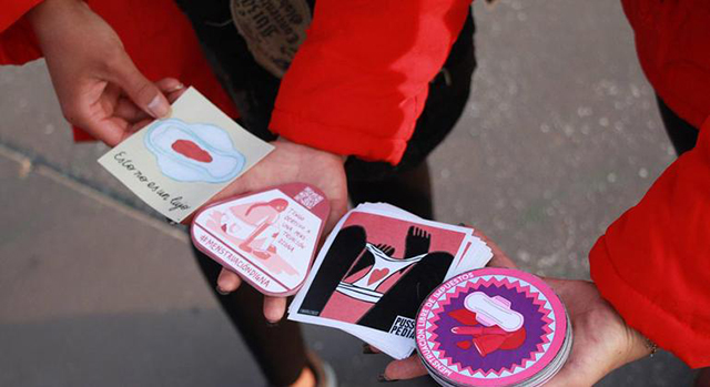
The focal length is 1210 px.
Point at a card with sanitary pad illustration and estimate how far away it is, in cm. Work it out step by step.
Pixel: (185, 156)
Edges: (112, 174), (267, 143)
Size in pixels = √((267 - 112)² + (174 - 143)²) = 158 px
Actual size ≈ 10.3 cm
Depth = focal length · actual size / size in pixels = 1210 · 10.3 / 158 = 78.9 cm
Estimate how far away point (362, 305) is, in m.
0.70
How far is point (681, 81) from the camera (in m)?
0.69
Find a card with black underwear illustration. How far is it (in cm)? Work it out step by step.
Pixel: (383, 273)
Edges: (296, 319), (469, 228)
Size in pixels = √((469 - 296)² + (319 - 228)²) = 195 px
Actual size ≈ 11.5 cm
Depth = focal length · actual size / size in pixels = 1210 · 11.5 / 195 = 71.4 cm
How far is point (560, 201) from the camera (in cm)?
105.6
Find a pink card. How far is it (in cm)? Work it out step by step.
Pixel: (265, 235)
Edges: (193, 242), (322, 228)
Size in pixels = √((322 - 193)² + (242 - 228)²) = 130 px
Actual size ≈ 7.8 cm
Depth = focal length · actual size / size in pixels = 1210 · 7.8 / 130 = 72.6 cm
